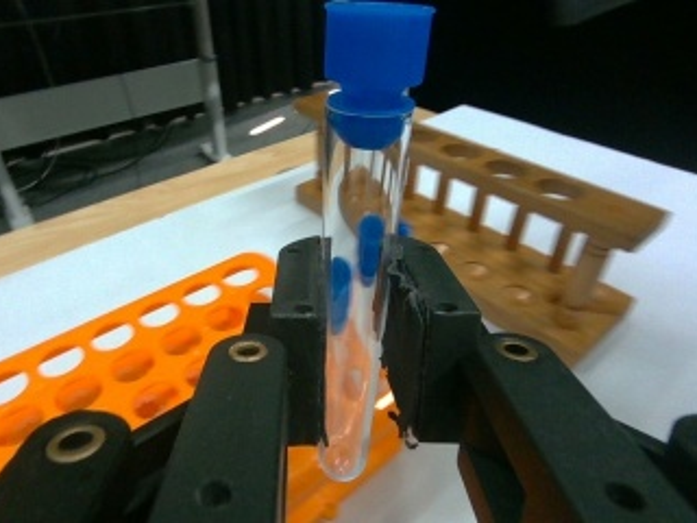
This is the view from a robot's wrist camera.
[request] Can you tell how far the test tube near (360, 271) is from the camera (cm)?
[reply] 7.9 cm
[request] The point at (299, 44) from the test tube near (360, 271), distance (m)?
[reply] 2.634 m
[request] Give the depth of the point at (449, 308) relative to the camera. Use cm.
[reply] 7.6 cm
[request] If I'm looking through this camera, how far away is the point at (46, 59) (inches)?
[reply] 62.9 in
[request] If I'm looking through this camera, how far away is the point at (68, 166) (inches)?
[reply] 71.0 in
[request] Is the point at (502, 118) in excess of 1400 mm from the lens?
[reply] Nope
